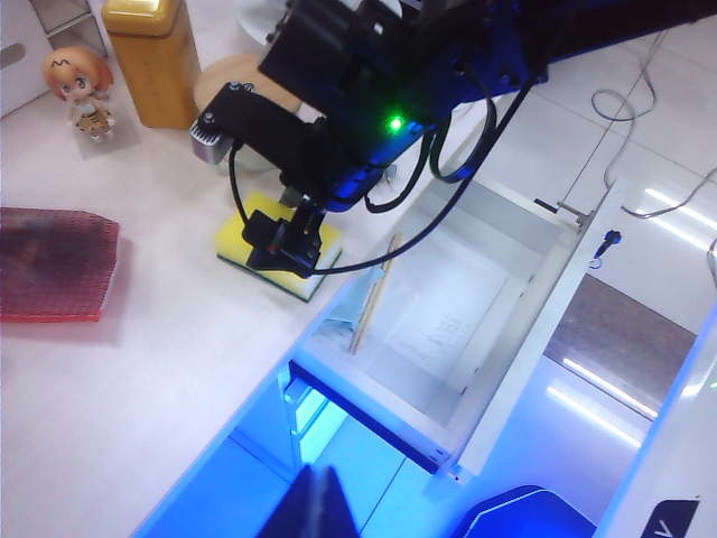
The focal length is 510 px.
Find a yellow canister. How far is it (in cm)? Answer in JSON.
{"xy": [151, 50], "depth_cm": 48.9}
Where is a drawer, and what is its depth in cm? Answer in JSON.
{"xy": [448, 325], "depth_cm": 66.7}
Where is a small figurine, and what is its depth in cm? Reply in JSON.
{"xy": [78, 84], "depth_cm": 49.3}
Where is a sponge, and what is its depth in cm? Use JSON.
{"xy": [232, 242], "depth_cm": 47.1}
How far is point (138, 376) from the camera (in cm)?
42.8
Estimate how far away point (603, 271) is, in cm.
147.4
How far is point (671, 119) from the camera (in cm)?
186.9
